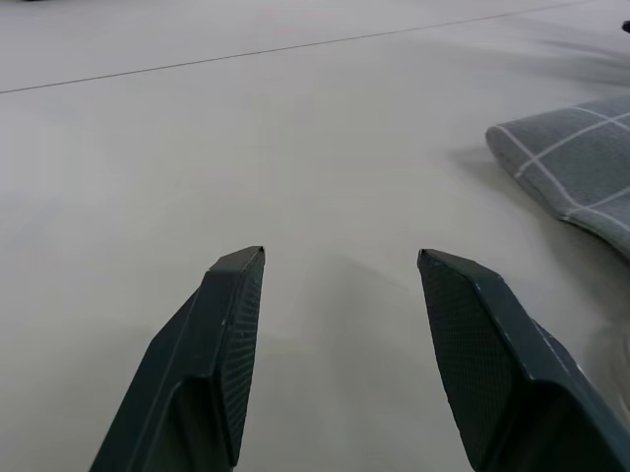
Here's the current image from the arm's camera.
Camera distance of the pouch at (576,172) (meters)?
0.180 m
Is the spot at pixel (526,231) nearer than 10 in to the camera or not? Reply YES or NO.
YES
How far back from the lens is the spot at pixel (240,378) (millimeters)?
71 mm
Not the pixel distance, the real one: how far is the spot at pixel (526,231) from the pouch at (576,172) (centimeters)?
4.1 cm
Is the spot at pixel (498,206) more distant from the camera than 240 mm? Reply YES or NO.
NO
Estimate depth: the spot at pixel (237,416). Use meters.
0.070 m
